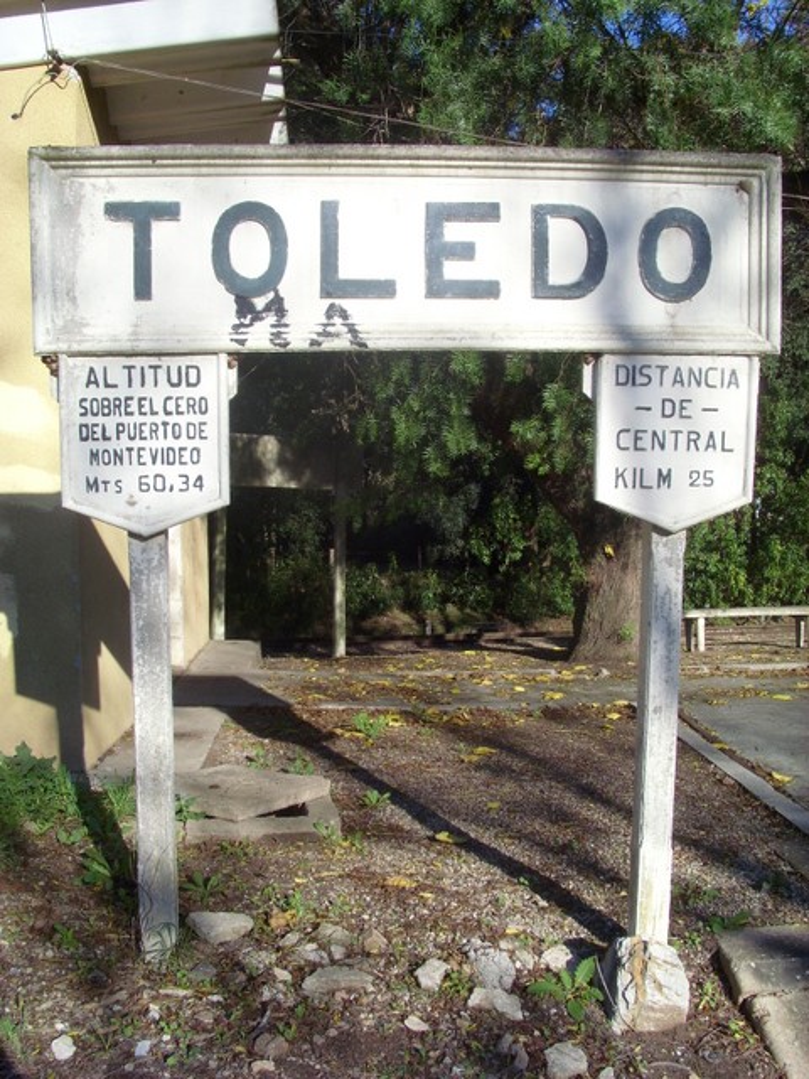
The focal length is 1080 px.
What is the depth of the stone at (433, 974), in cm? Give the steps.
Edges: (438, 959), (422, 989)
Actual size ≈ 11.6 cm
Size in pixels = sqrt((438 - 422)^2 + (989 - 959)^2) = 34 px
Distance from the camera = focal length * actual size / size in pixels = 1080 * 11.6 / 34 = 368.5 cm
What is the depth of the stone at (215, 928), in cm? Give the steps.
Edges: (186, 923), (253, 924)
Actual size ≈ 24.4 cm
Size in pixels = sqrt((253 - 186)^2 + (924 - 923)^2) = 67 px
Distance from the camera = focal length * actual size / size in pixels = 1080 * 24.4 / 67 = 393.3 cm
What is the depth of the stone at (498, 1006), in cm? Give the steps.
Edges: (469, 997), (523, 1013)
Actual size ≈ 18.4 cm
Size in pixels = sqrt((523 - 469)^2 + (1013 - 997)^2) = 56 px
Distance from the camera = focal length * actual size / size in pixels = 1080 * 18.4 / 56 = 354.9 cm
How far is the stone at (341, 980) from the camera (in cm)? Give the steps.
Edges: (301, 987), (373, 978)
Actual size ≈ 23.9 cm
Size in pixels = sqrt((373 - 301)^2 + (987 - 978)^2) = 73 px
Distance from the camera = focal length * actual size / size in pixels = 1080 * 23.9 / 73 = 353.6 cm
